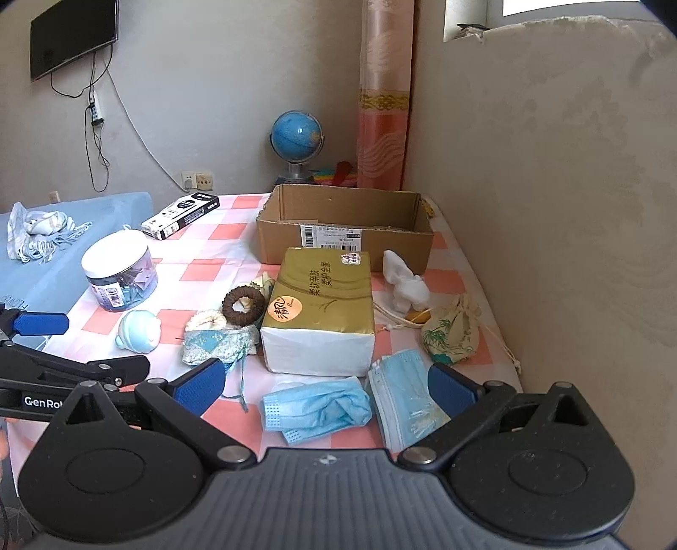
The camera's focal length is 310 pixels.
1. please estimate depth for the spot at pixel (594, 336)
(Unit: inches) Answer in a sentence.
The depth of the spot at pixel (594, 336) is 7.1 in.
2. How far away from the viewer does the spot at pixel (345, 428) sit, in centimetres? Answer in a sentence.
The spot at pixel (345, 428) lies at roughly 24.3 cm from the camera.
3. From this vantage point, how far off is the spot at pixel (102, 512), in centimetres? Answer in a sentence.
In camera coordinates, the spot at pixel (102, 512) has a depth of 3.1 cm.
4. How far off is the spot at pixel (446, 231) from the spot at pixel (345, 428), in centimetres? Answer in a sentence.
The Euclidean distance from the spot at pixel (345, 428) to the spot at pixel (446, 231) measures 40.9 cm.
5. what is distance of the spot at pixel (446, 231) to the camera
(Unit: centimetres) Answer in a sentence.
From where the picture was taken, the spot at pixel (446, 231) is about 52.7 cm away.
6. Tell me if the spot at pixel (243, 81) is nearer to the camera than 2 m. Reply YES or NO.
YES
